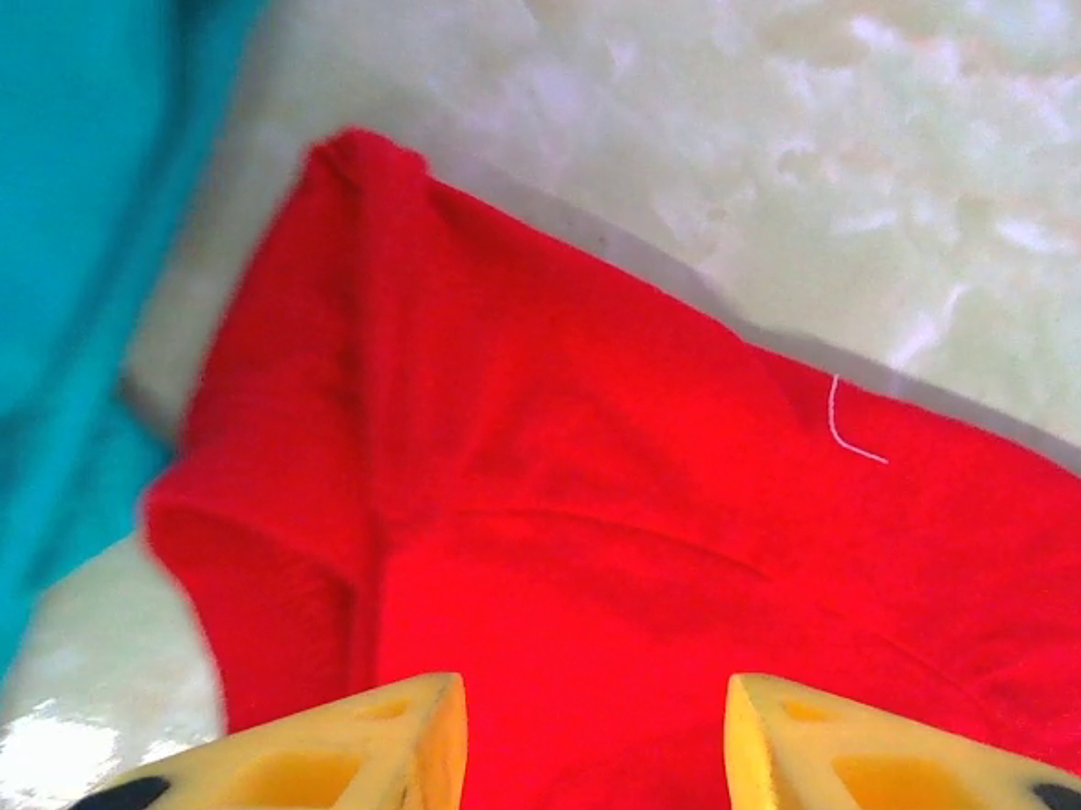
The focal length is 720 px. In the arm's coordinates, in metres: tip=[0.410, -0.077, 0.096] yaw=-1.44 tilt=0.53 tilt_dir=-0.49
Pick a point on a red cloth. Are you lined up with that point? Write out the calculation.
Red cloth: pixel (482, 459)
Spot straight below the gripper: (502, 555)
Error right in the image ≈ -0.004 m
Error up in the image ≈ 0.021 m
Image right, in the arm's axes = (cos(yaw), sin(yaw)) = (cos(-1.44), sin(-1.44)) = (0.130, -0.991)
Image up, in the arm's axes = (-sin(yaw), cos(yaw)) = (0.991, 0.130)
Move = error right · image right + error up · image up = -0.004 · (0.130, -0.991) + 0.021 · (0.991, 0.130) = (0.020, 0.007) m
Goal = tip + move = (0.410, -0.077) + (0.020, 0.007) = (0.430, -0.070) m
Distance to move = √(0.020² + 0.007²) = 0.021 m
Lined up (within 0.02 m)? 0.021 ≥ 0.02, so no
